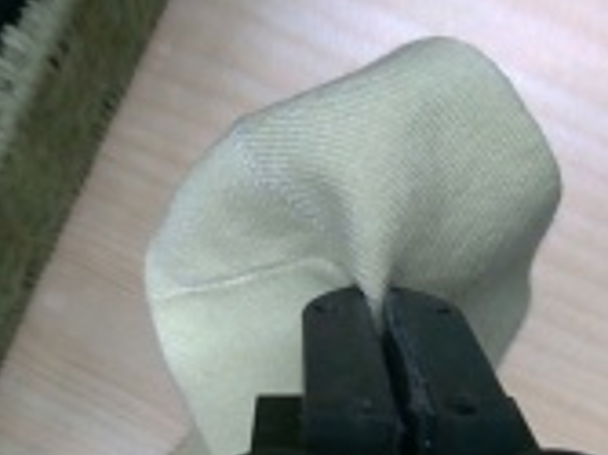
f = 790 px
Question: Give me the direct distance from point [16, 1] to point [118, 183].
a: 23 cm
b: 10 cm
c: 6 cm
d: 15 cm
Answer: c

Question: Of point [118, 183] and point [30, 198], which sits deeper in the scene?
a: point [30, 198]
b: point [118, 183]
Answer: b

Question: Need depth of point [56, 183] from the camera.
a: 22 cm
b: 49 cm
c: 107 cm
Answer: a

Question: Depth estimate for point [16, 1], please.
a: 25 cm
b: 13 cm
c: 47 cm
Answer: a

Question: Let me check the distance from point [533, 103] to point [515, 125].
a: 5 cm
b: 11 cm
c: 3 cm
Answer: b

